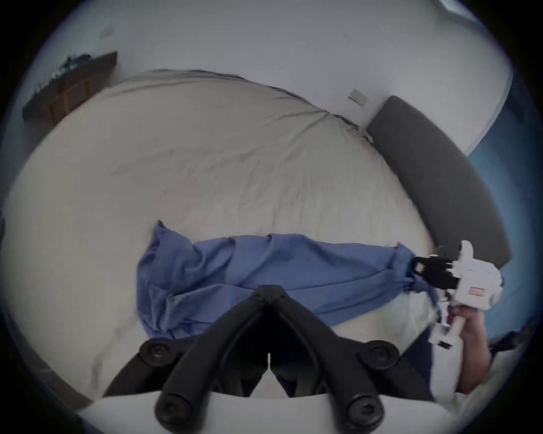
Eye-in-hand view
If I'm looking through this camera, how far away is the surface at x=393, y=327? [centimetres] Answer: 25.4 cm
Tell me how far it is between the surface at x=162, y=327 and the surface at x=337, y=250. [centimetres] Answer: 30.8 cm
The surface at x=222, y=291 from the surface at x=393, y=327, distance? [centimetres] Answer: 40.4 cm
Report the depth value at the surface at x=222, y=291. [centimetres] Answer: 18.4 cm
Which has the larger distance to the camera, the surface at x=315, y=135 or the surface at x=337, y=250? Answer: The surface at x=315, y=135
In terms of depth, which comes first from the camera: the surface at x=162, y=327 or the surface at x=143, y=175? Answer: The surface at x=162, y=327
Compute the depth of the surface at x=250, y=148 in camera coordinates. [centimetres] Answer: 37.6 cm
